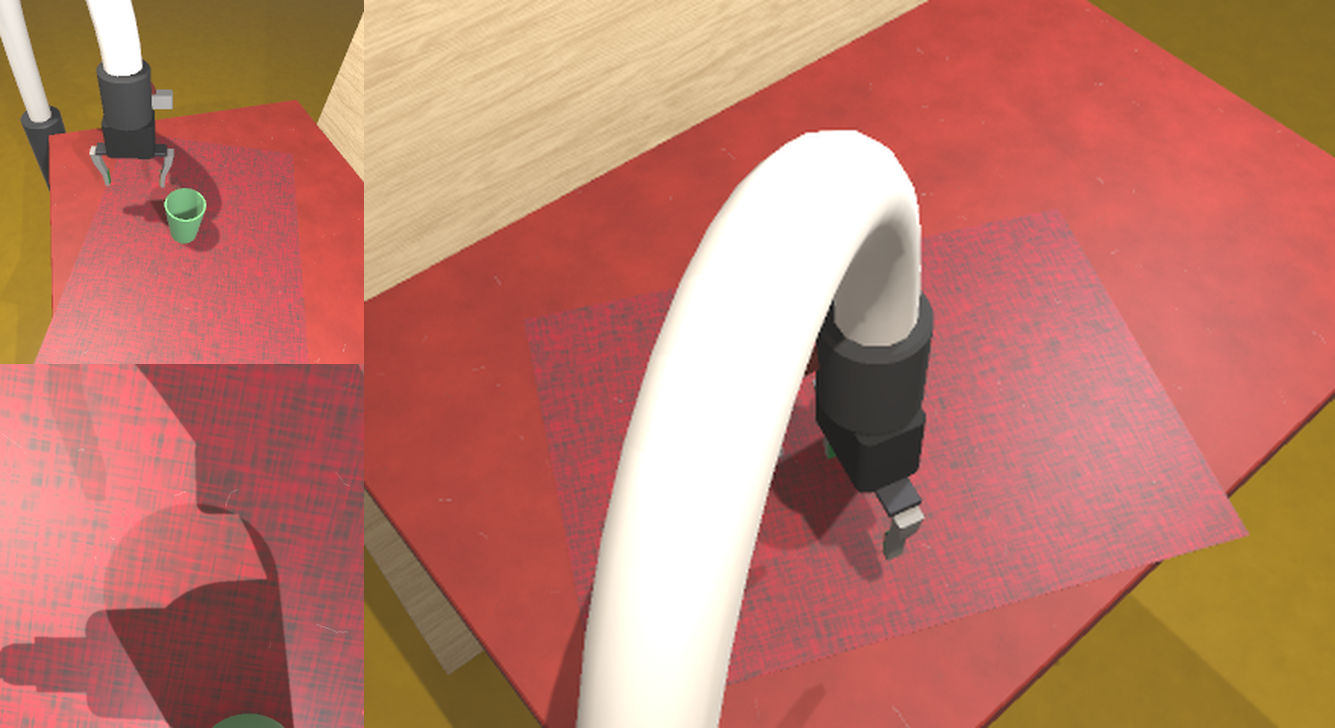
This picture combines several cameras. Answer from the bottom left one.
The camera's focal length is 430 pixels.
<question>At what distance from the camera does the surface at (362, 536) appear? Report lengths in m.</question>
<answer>0.195 metres from the camera.</answer>
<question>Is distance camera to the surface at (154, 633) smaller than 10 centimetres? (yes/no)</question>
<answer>no</answer>
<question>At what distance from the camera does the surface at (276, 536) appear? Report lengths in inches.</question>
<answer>It's roughly 7.5 inches from the lens.</answer>
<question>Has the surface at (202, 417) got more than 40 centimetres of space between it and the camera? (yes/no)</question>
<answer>no</answer>
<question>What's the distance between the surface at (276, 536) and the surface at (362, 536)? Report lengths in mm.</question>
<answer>I'd say 37 millimetres.</answer>
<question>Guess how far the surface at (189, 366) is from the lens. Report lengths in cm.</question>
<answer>Around 17.6 centimetres.</answer>
